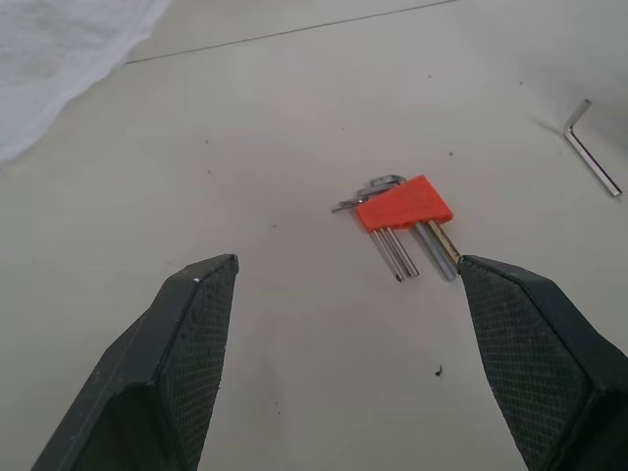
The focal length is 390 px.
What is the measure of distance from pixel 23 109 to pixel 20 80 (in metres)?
0.026

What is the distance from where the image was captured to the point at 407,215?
196 mm

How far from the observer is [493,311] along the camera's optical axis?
0.277 feet

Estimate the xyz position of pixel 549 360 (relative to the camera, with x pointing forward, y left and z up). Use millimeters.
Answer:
(65, -40, -21)

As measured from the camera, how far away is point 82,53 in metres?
0.238

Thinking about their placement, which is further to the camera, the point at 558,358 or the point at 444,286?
the point at 444,286

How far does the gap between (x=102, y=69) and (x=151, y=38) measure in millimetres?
48

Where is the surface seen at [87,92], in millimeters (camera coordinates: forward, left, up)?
(223, 131, 84)

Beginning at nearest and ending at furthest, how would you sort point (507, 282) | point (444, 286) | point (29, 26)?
1. point (507, 282)
2. point (444, 286)
3. point (29, 26)

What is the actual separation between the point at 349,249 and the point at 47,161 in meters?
0.155

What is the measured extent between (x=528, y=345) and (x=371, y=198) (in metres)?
0.141

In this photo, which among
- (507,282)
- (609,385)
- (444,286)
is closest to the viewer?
(609,385)

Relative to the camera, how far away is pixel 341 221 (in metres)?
0.195

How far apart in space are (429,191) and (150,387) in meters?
0.177

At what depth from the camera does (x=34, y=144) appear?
7.63 inches

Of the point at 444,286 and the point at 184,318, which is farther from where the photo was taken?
the point at 444,286

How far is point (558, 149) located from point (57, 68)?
0.323 metres

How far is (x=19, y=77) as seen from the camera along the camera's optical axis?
220 millimetres

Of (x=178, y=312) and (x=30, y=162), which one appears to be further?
(x=30, y=162)

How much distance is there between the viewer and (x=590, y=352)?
60 millimetres

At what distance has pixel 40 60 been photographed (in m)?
0.230

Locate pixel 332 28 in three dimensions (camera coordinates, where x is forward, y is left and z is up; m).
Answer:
(0.309, -0.015, 0.168)

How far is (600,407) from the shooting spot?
2.22 inches
